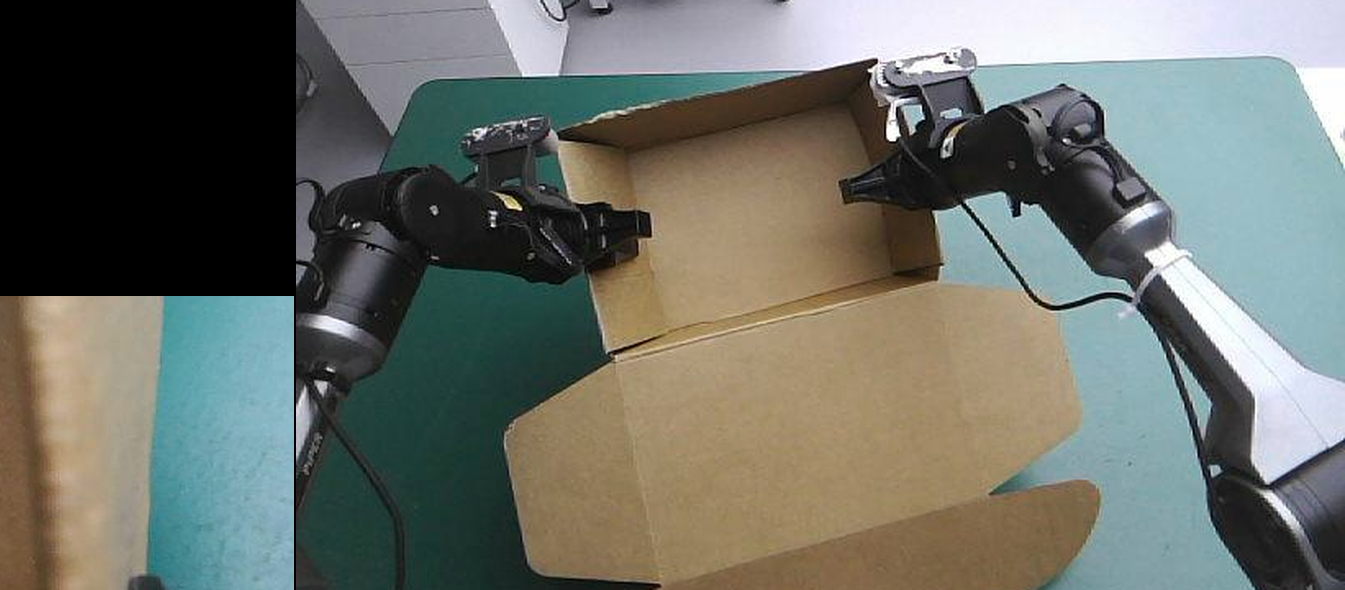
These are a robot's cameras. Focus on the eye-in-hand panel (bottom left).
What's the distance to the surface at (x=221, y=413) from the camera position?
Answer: ~334 millimetres
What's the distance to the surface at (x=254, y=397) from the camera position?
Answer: ~335 millimetres
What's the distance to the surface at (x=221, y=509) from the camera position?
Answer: ~321 millimetres
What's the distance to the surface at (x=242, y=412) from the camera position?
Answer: ~333 millimetres
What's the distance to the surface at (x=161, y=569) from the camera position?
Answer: ~316 millimetres
